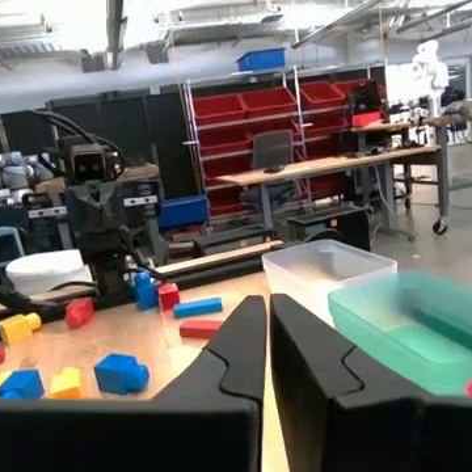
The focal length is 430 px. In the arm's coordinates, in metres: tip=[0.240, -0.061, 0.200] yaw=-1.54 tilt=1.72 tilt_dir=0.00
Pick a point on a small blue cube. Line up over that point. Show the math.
Small blue cube: pixel (121, 374)
Going straight down, the gripper lands: below the picture
Gap right in the picture ≈ -0.157 m
Gap up in the picture ≈ 0.319 m
Picture right, in the arm's axes = (cos(yaw), sin(yaw)) = (cos(-1.54), sin(-1.54)) = (0.031, -1.000)
Picture up, in the arm's axes = (-sin(yaw), cos(yaw)) = (1.000, 0.031)
Move = gap right · picture right + gap up · picture up = -0.157 · (0.031, -1.000) + 0.319 · (1.000, 0.031) = (0.314, 0.167) m
New position = tip + move = (0.240, -0.061) + (0.314, 0.167) = (0.554, 0.106) m
Length of the move = √(0.314² + 0.167²) = 0.356 m
Lined up before moving (within 0.02 m)? 0.356 ≥ 0.02, so no
